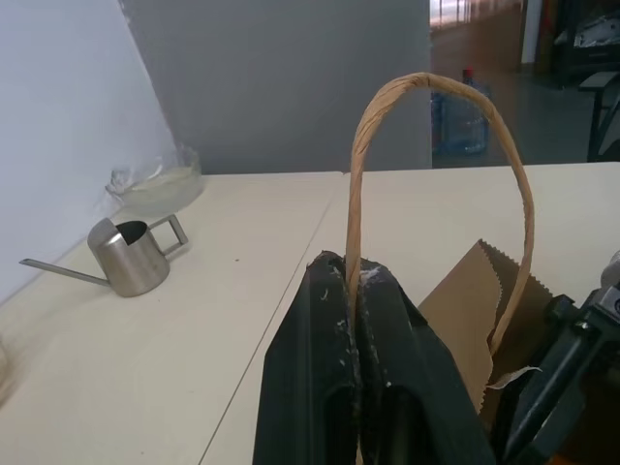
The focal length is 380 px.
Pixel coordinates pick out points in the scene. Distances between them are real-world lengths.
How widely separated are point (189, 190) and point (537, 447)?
2.134ft

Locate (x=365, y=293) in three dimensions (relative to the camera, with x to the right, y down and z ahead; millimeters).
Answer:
(11, 11, 74)

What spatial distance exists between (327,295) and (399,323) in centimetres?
1.4

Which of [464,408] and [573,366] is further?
[573,366]

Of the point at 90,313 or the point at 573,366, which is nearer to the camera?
the point at 573,366

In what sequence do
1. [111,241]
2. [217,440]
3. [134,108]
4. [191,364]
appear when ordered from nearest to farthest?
[217,440], [191,364], [111,241], [134,108]

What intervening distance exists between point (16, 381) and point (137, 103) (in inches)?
21.16

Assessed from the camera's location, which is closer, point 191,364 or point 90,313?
point 191,364

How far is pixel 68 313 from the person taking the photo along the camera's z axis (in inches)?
18.72

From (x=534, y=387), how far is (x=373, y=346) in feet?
0.320

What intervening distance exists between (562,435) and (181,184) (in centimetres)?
64.6

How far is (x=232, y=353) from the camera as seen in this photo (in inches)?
14.63

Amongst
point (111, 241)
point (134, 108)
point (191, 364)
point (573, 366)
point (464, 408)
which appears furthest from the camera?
point (134, 108)

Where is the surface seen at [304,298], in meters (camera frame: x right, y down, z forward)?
(-0.001, 0.012, 0.073)

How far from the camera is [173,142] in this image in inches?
32.48

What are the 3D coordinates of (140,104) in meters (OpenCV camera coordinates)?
(-0.333, -0.262, 0.747)

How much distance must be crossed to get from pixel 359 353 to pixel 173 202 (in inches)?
25.59

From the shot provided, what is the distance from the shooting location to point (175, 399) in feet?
1.109

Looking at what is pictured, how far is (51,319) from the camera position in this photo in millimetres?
471

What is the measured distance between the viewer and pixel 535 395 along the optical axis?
4.95 inches

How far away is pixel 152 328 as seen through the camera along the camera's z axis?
1.387 feet

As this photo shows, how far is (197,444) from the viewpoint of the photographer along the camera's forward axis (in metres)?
0.300

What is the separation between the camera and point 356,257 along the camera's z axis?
0.081 meters
